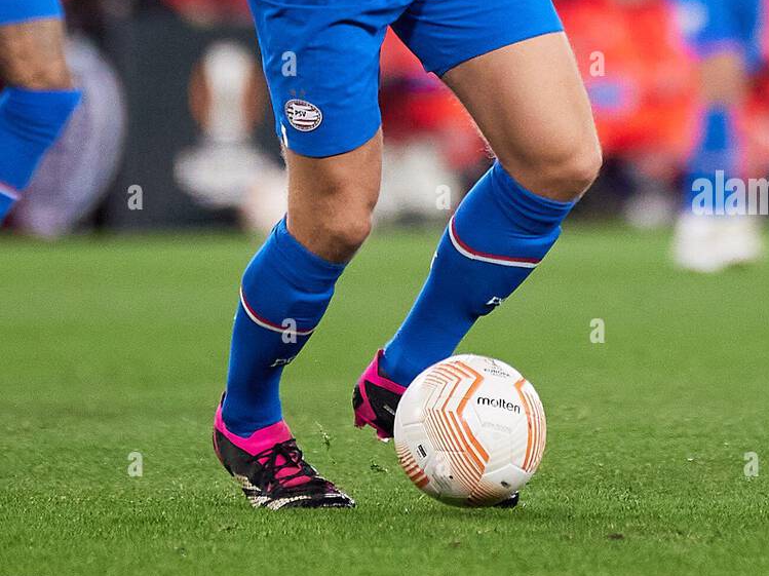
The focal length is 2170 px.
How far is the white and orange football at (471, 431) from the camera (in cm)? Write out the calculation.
Endpoints: (394, 430), (546, 430)
True size ≈ 27.9 cm
Apparent size = 546 - 394 = 152 px
Depth = focal length · true size / apparent size = 2170 · 27.9 / 152 = 398.3 cm
